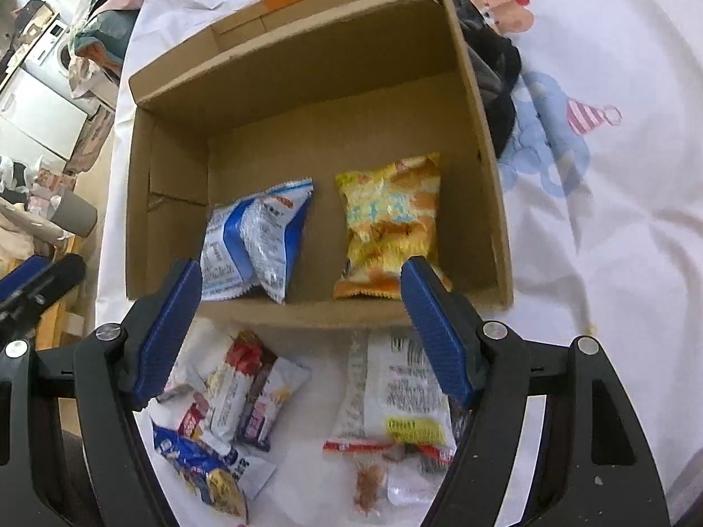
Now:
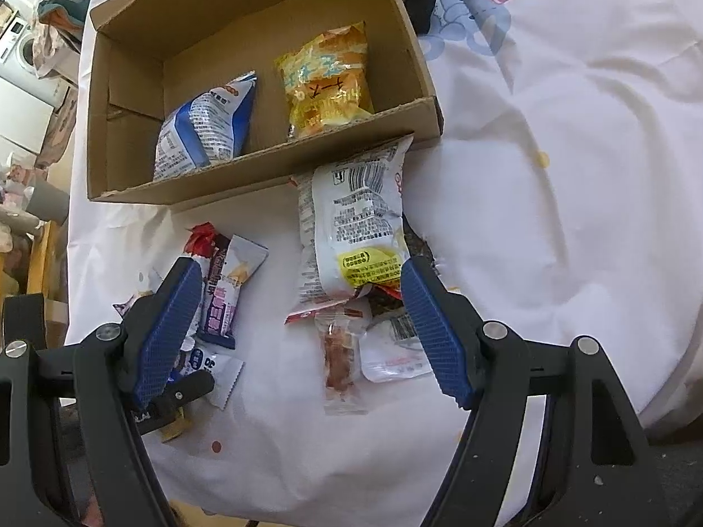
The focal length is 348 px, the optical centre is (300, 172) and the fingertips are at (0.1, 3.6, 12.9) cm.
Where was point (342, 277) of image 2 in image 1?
[386, 434]
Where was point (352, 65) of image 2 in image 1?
[424, 211]
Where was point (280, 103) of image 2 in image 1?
[338, 227]
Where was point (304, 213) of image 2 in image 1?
[355, 359]
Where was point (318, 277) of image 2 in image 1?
[362, 424]
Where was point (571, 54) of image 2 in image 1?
[640, 202]
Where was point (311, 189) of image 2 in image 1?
[367, 343]
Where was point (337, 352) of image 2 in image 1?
[369, 484]
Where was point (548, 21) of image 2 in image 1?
[624, 160]
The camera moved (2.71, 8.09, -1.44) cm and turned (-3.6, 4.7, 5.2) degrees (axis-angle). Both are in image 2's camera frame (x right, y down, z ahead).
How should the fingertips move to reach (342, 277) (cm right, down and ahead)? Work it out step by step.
Match in image 1: (386, 434)
Lens distortion: too large to triangulate
Depth ≈ 18.4 cm
Right of the camera ≈ 2.3 cm
Down from the camera ≈ 5.8 cm
From the fingertips = (right, down, depth) - fingertips = (2.3, 5.8, 18.4) - (0.1, 3.6, 12.9) = (2.2, 2.2, 5.5) cm
Between the fingers? no
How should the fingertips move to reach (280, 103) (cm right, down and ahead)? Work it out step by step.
Match in image 1: (338, 227)
Lens distortion: small
Corrected for the turn = (338, 227) rotated by (3.6, -4.7, -5.2) degrees = (313, 202)
Parallax in y = 202 - 103 = 99 px
Pixels from centre = 202 - 172 = 30 px
Depth = (focal length · move down - pixels from centre · move ahead) / parallax = (348 · 8.09 - 30 · (-1.44)) / 99 = (2815.32 - (-43.2)) / 99 = 2858.52 / 99 = 28.9 cm
Right of the camera = (x - centre x) · depth / focal length = (280 - 300) · 28.9 / 348 = -1.7 cm
Down from the camera = (y - centre y) · depth / focal length = (103 - 172) · 28.9 / 348 = -5.7 cm
From the fingertips = (right, down, depth) - fingertips = (-1.7, -5.7, 28.9) - (0.1, 3.6, 12.9) = (-1.8, -9.3, 16.0) cm
Between the fingers? no
